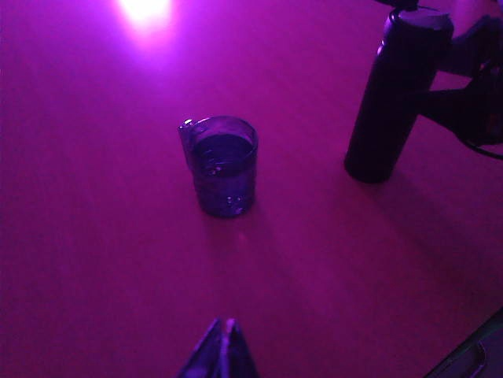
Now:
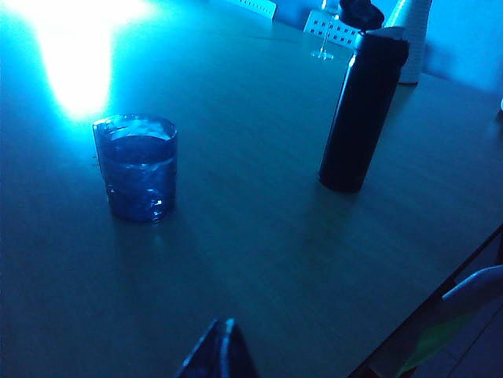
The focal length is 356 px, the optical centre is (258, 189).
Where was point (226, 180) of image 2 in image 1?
[302, 163]
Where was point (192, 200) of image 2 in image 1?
[269, 189]
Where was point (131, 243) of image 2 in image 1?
[219, 239]
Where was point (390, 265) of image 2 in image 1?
[465, 270]
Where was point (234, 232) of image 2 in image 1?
[310, 228]
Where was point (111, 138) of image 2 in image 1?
[197, 139]
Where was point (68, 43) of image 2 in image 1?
out of view
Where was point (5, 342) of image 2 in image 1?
[132, 335]
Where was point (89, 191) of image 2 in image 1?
[178, 180]
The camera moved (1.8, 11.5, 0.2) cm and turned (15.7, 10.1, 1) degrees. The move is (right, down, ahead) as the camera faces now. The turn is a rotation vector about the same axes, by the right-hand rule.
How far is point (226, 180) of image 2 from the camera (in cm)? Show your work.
Match in image 1: (302, 163)
Lens distortion: small
Corrected for the turn = (302, 163) rotated by (-15.7, -10.1, -1) degrees = (239, 261)
Disparity in y = 261 - 180 = 81 px
Pixels from centre = 261 - 189 = 72 px
Depth = (focal length * move down - pixels from centre * move ahead) / disparity = (356 * 11.5 - 72 * 0.2) / 81 = (4094 - 14.4) / 81 = 4079.6 / 81 = 50.4 cm
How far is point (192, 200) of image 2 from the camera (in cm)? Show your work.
Match in image 1: (269, 189)
Lens distortion: small
Corrected for the turn = (269, 189) rotated by (-15.7, -10.1, -1) degrees = (206, 290)
Disparity in y = 290 - 200 = 90 px
Pixels from centre = 290 - 189 = 101 px
Depth = (focal length * move down - pixels from centre * move ahead) / disparity = (356 * 11.5 - 101 * 0.2) / 90 = (4094 - 20.2) / 90 = 4073.8 / 90 = 45.3 cm
